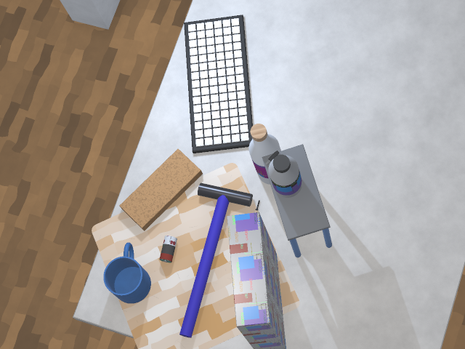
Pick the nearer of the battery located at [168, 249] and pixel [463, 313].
Checking the battery located at [168, 249] against pixel [463, 313], the one with less depth is the battery located at [168, 249].
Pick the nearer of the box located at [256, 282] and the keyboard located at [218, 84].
Checking the box located at [256, 282] against the keyboard located at [218, 84], the one with less depth is the box.
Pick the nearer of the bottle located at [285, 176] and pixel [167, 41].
Checking the bottle located at [285, 176] against pixel [167, 41], the one with less depth is the bottle located at [285, 176].
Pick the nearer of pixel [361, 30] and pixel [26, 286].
Checking pixel [361, 30] against pixel [26, 286], the one with less depth is pixel [361, 30].
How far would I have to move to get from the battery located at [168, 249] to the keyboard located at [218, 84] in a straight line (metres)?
A straight line from the battery located at [168, 249] to the keyboard located at [218, 84] would be 0.37 metres long.
